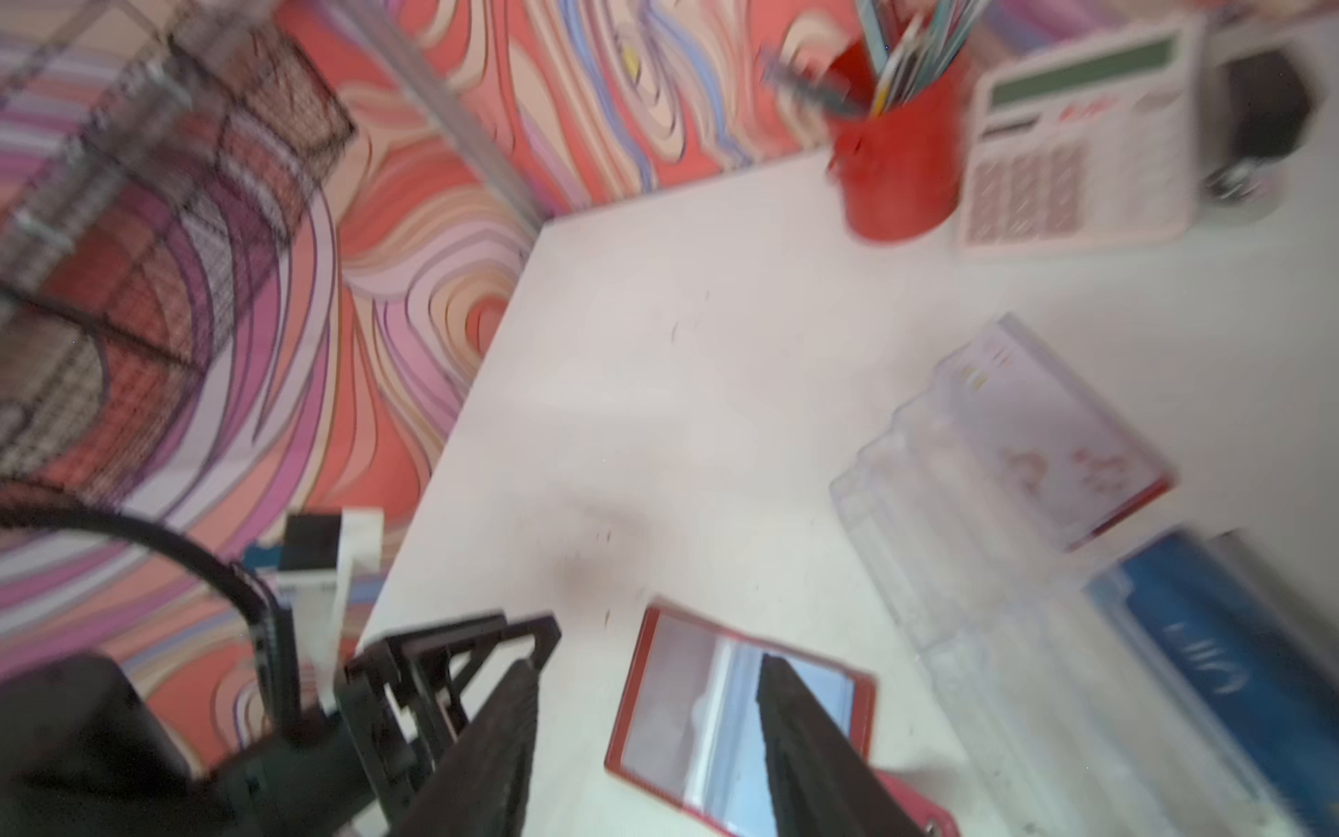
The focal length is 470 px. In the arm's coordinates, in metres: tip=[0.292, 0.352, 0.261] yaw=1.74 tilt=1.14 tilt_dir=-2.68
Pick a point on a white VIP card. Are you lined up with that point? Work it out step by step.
White VIP card: pixel (1071, 463)
Going straight down, the gripper lands at: (858, 722)
Gap right in the image ≈ 0.120 m
Gap up in the image ≈ 0.079 m
Image right, in the arm's axes = (cos(yaw), sin(yaw)) = (cos(1.74), sin(1.74)) = (-0.168, 0.986)
Image up, in the arm's axes = (-sin(yaw), cos(yaw)) = (-0.986, -0.168)
Move = gap right × image right + gap up × image up = 0.120 × (-0.168, 0.986) + 0.079 × (-0.986, -0.168) = (-0.098, 0.105) m
Goal = tip + move = (0.292, 0.352) + (-0.098, 0.105) = (0.194, 0.457) m
Distance to move = √((-0.098)² + 0.105²) = 0.144 m
Lined up (within 0.02 m)? 0.144 ≥ 0.02, so no
